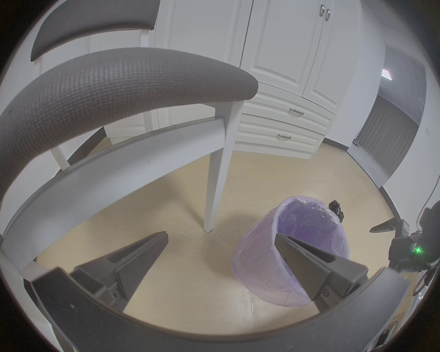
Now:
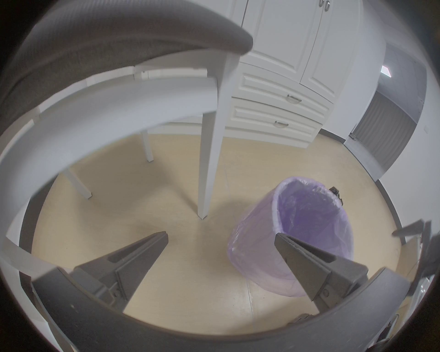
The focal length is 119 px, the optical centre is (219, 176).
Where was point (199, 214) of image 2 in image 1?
[205, 228]
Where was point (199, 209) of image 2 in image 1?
[205, 224]
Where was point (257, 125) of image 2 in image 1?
[261, 139]
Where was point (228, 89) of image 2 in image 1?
[234, 127]
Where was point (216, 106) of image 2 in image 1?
[223, 144]
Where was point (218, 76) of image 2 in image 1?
[225, 117]
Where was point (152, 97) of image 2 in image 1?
[169, 149]
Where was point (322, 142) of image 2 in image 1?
[325, 151]
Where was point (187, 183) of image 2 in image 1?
[193, 197]
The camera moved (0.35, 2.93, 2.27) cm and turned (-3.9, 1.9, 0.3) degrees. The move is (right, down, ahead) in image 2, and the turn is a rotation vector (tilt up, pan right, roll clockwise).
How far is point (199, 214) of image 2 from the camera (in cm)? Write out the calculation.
In image 1: (205, 228)
Lens distortion: small
Without the rotation = (205, 228) rotated by (3.9, -1.9, -0.3) degrees = (202, 219)
Disparity in y = 219 - 214 = 5 px, too small to triangulate
Estimated depth ≈ 37.3 cm
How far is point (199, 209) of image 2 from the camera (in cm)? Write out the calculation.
In image 1: (205, 224)
Lens distortion: small
Without the rotation = (205, 224) rotated by (3.9, -1.9, -0.3) degrees = (202, 215)
Disparity in y = 215 - 209 = 6 px, too small to triangulate
Estimated depth ≈ 35.2 cm
